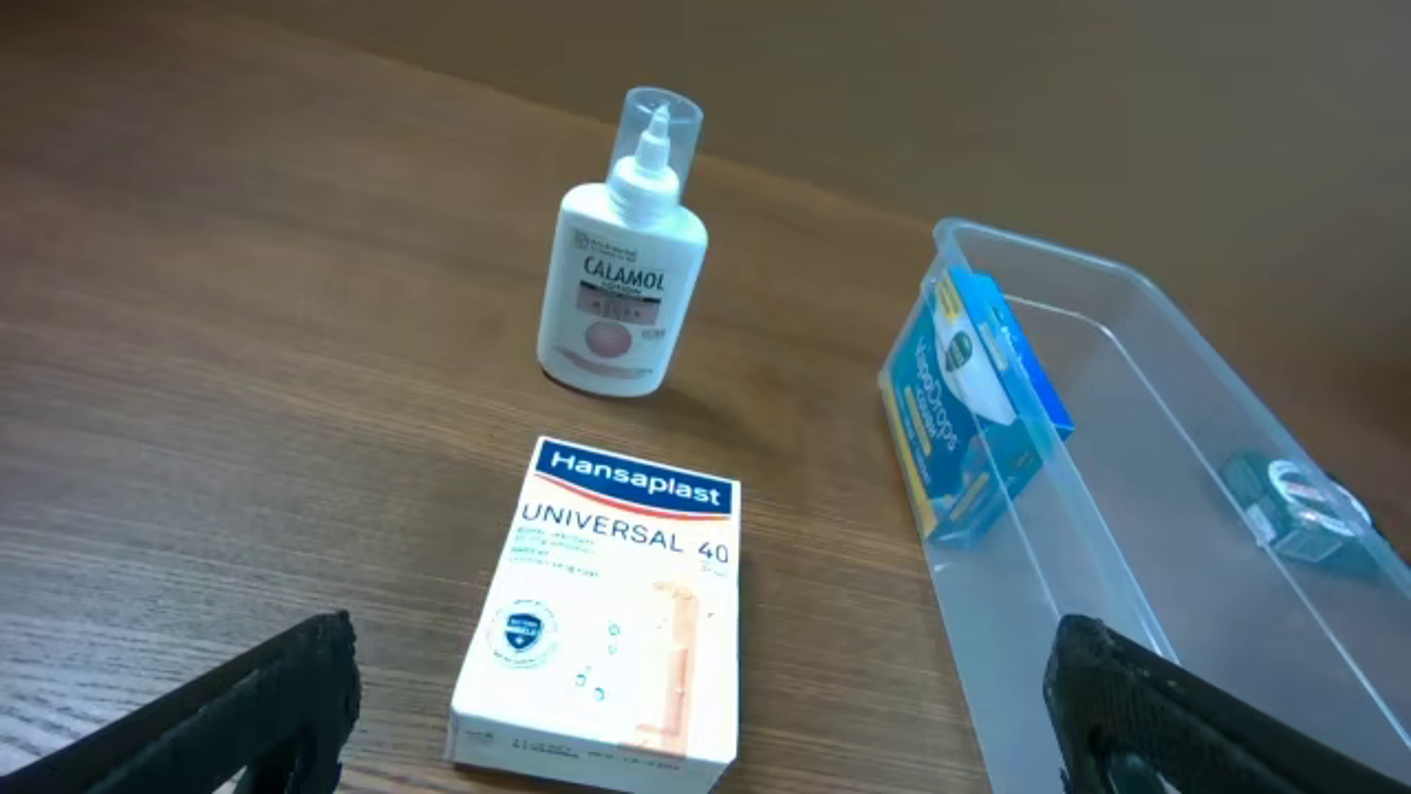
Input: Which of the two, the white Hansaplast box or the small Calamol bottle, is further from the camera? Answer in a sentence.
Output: Of the white Hansaplast box and the small Calamol bottle, the camera is farther from the small Calamol bottle.
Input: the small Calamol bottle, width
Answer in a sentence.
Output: A gripper closing on the small Calamol bottle needs an opening of about 6.2 cm.
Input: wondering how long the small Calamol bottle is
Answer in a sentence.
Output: In the real world, the longest dimension of the small Calamol bottle is about 13.9 cm.
